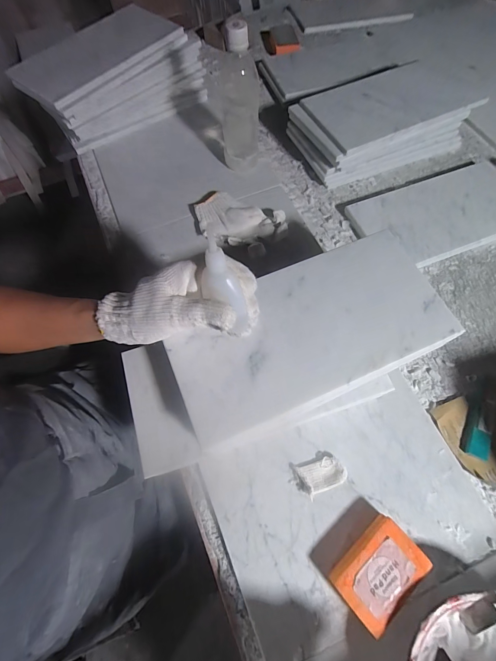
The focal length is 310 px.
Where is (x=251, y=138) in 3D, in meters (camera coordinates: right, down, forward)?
(0.005, -0.345, 0.544)

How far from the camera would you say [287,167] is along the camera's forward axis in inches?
23.84

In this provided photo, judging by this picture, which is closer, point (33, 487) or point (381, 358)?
point (33, 487)

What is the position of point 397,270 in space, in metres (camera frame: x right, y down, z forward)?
(0.176, -0.071, 0.359)

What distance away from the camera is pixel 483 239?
0.516 m

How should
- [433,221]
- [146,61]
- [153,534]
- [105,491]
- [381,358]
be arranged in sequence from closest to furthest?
1. [381,358]
2. [105,491]
3. [153,534]
4. [433,221]
5. [146,61]

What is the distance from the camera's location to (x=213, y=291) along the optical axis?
0.255 metres

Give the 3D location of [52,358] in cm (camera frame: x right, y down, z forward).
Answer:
(-40.4, 5.8, 63.3)

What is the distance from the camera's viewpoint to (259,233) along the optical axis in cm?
51.8

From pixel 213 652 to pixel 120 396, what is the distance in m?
0.909

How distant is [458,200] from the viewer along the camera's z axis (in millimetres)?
544

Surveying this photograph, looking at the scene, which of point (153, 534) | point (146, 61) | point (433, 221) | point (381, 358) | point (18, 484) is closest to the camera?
point (18, 484)

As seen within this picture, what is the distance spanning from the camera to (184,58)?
617 millimetres

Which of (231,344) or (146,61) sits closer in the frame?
(231,344)

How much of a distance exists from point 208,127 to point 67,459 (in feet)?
2.174

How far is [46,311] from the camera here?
12.04 inches

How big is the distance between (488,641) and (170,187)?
0.741 metres

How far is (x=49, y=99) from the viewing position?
52.2 centimetres

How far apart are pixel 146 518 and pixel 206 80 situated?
2.815 feet

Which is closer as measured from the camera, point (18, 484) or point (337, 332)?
point (18, 484)

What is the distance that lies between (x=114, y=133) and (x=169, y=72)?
0.538 feet

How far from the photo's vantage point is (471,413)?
41.1 centimetres

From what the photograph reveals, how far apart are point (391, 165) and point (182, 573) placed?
1.318 meters
